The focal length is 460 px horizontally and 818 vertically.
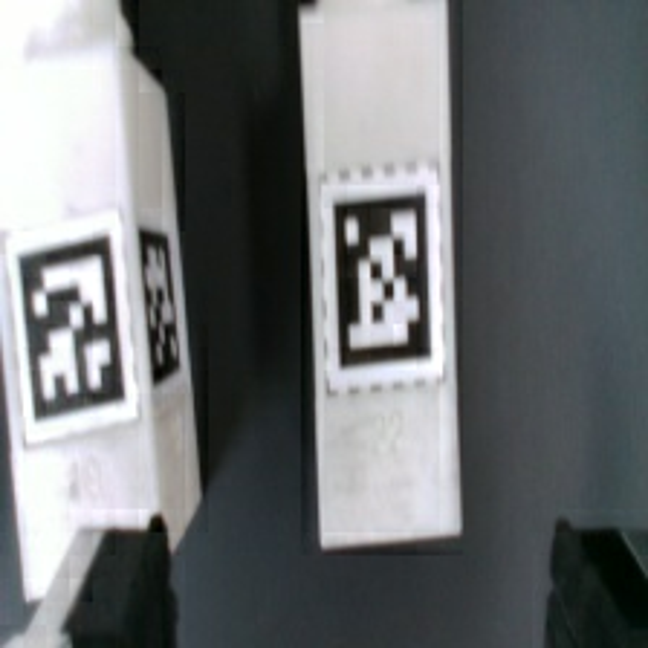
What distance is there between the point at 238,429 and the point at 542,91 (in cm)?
9.8

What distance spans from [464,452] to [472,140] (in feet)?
0.160

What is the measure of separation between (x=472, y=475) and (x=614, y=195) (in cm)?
5.8

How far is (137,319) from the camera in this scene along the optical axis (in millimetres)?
95

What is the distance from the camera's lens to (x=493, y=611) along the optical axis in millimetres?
131

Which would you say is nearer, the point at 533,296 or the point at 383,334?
the point at 383,334

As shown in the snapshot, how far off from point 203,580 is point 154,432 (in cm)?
4.3

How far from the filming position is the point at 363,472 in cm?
9.6

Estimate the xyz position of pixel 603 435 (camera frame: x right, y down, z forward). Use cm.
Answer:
(7.7, 1.8, 12.9)

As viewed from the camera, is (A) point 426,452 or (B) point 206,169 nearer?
(A) point 426,452

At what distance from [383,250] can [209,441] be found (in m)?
0.061

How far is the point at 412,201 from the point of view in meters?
0.095

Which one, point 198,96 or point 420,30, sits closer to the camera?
point 420,30

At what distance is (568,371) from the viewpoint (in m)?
0.128

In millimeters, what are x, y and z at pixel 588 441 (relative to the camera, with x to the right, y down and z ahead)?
(73, 19, 129)

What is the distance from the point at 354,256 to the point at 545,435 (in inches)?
2.77

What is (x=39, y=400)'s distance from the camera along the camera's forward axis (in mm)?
95

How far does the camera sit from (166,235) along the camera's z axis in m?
0.114

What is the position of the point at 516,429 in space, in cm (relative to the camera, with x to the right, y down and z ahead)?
(5.3, 1.8, 12.9)

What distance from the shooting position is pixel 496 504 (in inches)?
5.12

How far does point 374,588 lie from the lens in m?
0.131
